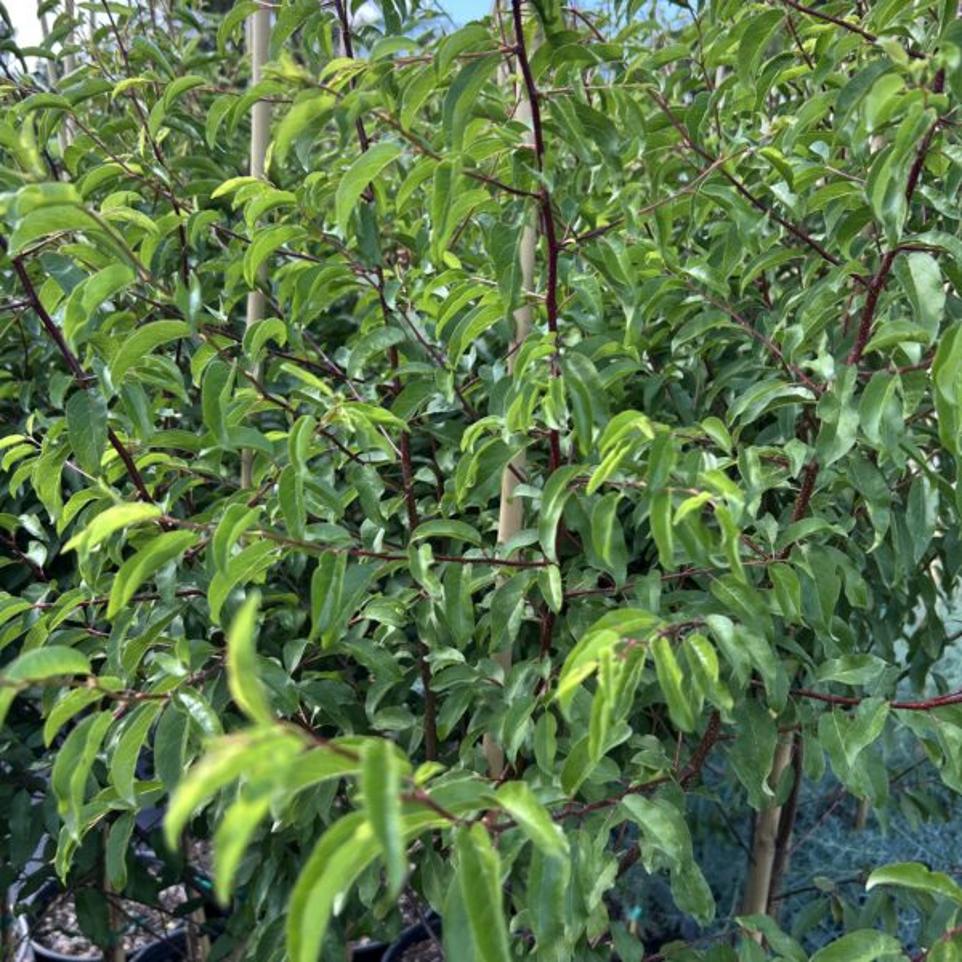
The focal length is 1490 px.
Q1. Which one's nearer, the tan wooden stake located at (x=515, y=467) or the green leaf located at (x=385, y=807)?
A1. That's the green leaf.

Q2. distance from camera to the reddish brown stem located at (x=890, y=254), in mm?
A2. About 1097 mm from the camera.

